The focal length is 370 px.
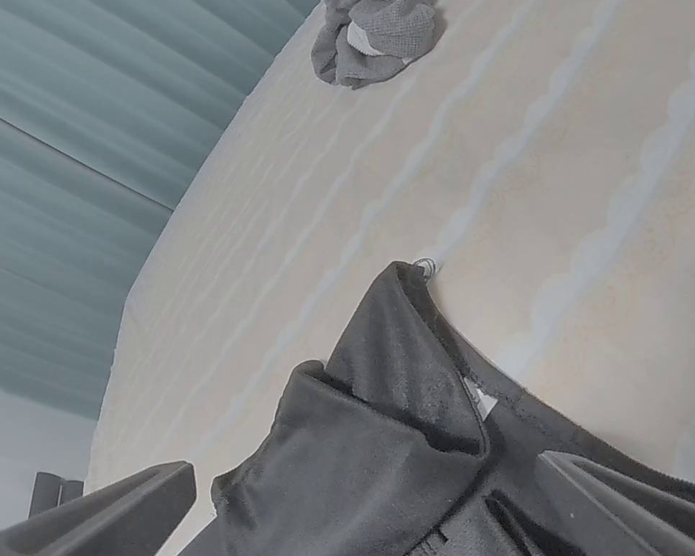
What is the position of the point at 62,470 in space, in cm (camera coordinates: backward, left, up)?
(-190.8, 186.6, -124.9)

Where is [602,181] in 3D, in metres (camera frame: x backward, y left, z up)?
(-0.144, -0.114, 0.044)

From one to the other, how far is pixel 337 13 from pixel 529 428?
0.475m

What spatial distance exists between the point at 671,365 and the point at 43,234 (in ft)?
6.878

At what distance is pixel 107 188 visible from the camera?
145.0 centimetres

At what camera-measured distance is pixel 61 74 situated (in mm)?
1129

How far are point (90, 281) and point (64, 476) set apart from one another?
1.386 meters

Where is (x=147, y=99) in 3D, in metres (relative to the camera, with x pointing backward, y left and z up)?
(-1.295, 0.798, 0.709)

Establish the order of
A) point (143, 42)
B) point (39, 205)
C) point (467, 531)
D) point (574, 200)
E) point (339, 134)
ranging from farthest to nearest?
1. point (39, 205)
2. point (143, 42)
3. point (339, 134)
4. point (574, 200)
5. point (467, 531)

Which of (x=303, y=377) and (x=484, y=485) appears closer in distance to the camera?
(x=484, y=485)

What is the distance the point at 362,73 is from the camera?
35.5 cm

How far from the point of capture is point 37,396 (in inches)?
79.22

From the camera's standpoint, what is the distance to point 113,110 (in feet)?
4.189

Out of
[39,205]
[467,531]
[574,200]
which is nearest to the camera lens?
[467,531]

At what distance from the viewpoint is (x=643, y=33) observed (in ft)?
0.478

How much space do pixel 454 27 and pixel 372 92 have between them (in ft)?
0.350

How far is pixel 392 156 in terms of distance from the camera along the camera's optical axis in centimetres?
28.2

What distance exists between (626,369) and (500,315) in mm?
60

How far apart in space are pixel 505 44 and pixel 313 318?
247 millimetres

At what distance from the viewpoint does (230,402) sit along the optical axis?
322 millimetres

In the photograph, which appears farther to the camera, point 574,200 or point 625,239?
point 574,200

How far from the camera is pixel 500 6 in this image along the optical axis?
0.256 m

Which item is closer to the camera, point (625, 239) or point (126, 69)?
point (625, 239)
